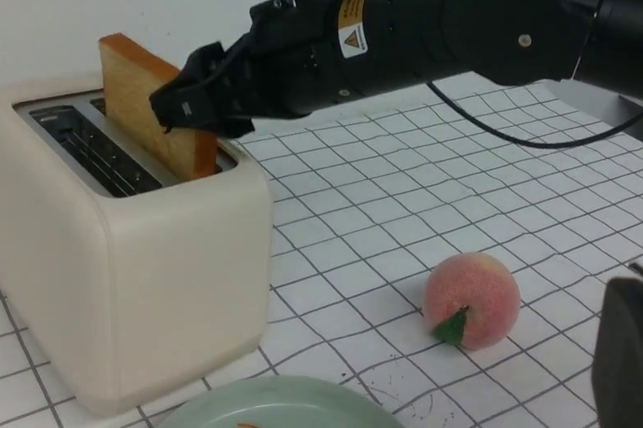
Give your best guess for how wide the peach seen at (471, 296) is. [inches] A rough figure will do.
3 inches.
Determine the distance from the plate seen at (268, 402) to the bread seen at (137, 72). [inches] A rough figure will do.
9 inches.
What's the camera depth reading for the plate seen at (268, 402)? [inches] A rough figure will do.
19 inches.
